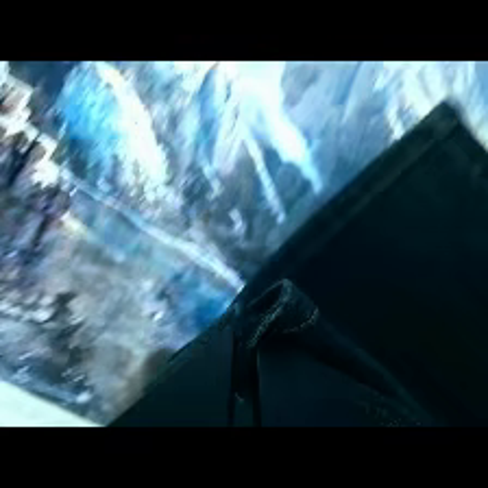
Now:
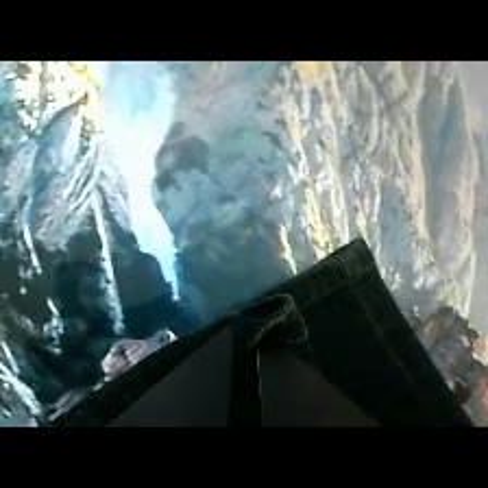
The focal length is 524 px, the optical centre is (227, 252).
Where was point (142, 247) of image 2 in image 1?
[283, 157]
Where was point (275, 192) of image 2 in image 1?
[376, 88]
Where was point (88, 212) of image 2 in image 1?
[240, 142]
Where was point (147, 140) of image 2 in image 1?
[268, 79]
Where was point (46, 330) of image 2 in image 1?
[232, 230]
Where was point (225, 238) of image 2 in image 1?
[344, 135]
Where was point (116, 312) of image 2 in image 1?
[276, 208]
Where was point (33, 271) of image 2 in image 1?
[214, 192]
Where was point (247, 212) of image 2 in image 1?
[356, 110]
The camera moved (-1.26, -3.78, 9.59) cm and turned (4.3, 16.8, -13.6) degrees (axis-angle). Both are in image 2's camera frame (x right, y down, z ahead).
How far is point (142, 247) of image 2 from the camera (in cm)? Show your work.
Match in image 1: (283, 157)
Lens distortion: small
Without the rotation = (283, 157) rotated by (-4.3, -16.8, 13.6) degrees = (146, 194)
Shift in y = 194 - 247 = -53 px
Pixels from centre = 194 - 252 = -58 px
Depth = (focal length * move down - pixels from centre * move ahead) / shift = (524 * (-3.78) - (-58) * 9.59) / (-53) = (-1980.72 - (-556.22)) / (-53) = -1424.5 / (-53) = 26.9 cm
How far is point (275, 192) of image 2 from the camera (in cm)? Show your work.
Match in image 1: (376, 88)
Lens distortion: small
Without the rotation = (376, 88) rotated by (-4.3, -16.8, 13.6) degrees = (246, 156)
Shift in y = 156 - 192 = -36 px
Pixels from centre = 156 - 252 = -96 px
Depth = (focal length * move down - pixels from centre * move ahead) / shift = (524 * (-3.78) - (-96) * 9.59) / (-36) = (-1980.72 - (-920.64)) / (-36) = -1060.08 / (-36) = 29.4 cm
